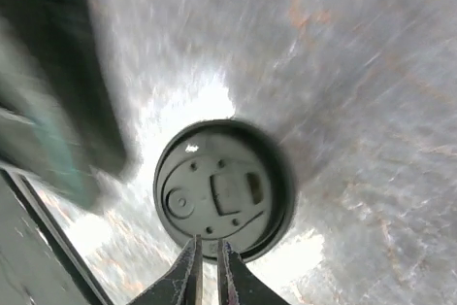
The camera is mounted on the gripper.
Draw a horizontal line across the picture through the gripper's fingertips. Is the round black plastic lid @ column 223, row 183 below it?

No.

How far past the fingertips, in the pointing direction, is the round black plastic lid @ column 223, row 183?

About 63 mm, forward only.

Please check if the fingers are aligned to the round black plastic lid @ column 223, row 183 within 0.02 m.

No

